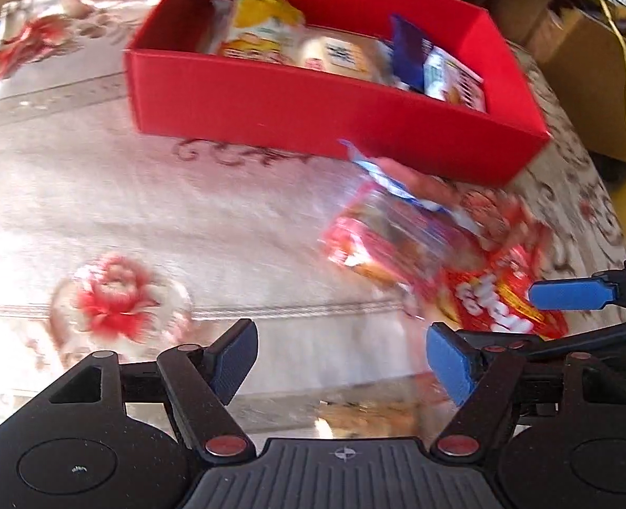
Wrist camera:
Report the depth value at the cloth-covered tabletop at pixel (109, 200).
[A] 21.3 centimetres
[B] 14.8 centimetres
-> A
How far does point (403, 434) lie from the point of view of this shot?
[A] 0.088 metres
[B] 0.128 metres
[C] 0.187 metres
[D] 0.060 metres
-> C
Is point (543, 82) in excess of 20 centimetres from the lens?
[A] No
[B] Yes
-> B
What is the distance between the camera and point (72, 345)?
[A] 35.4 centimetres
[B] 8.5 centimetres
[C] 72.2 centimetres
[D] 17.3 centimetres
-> D
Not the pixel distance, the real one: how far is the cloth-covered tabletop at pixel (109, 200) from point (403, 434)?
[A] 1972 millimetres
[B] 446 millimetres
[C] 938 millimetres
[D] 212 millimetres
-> D
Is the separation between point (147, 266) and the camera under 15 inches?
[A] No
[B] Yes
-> B
